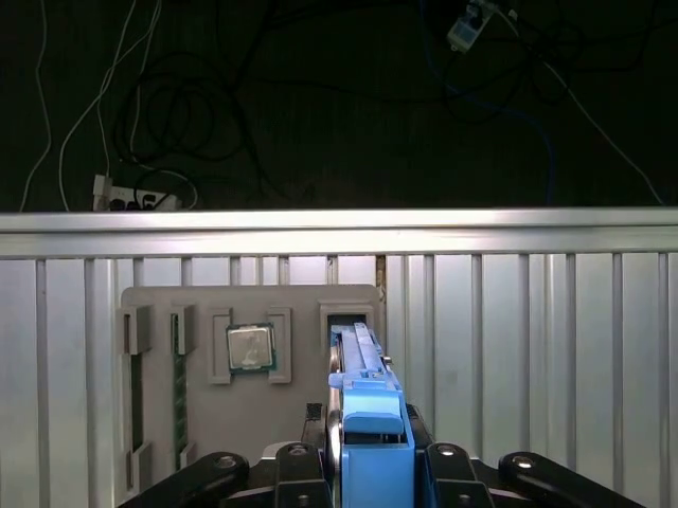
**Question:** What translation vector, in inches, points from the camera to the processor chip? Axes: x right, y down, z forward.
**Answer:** -2.7, 2.5, 12.7

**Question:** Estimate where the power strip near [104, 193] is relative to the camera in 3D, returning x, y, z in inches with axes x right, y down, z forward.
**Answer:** -25.2, -7.1, 44.6

